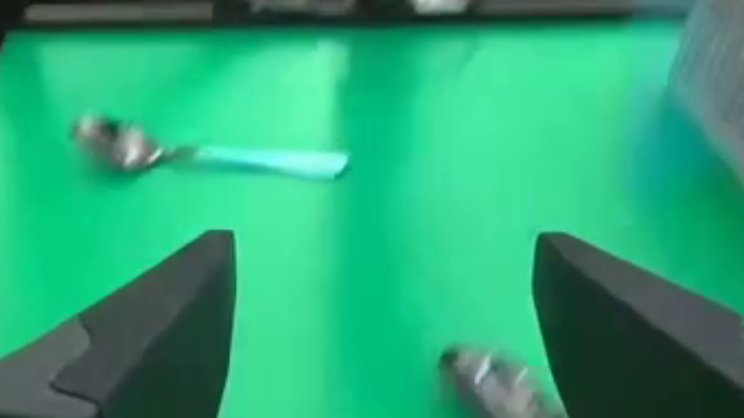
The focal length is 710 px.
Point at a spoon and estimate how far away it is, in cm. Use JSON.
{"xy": [110, 138], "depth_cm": 50.4}
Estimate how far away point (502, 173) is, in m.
0.521
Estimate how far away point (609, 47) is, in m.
0.658
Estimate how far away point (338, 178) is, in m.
0.513
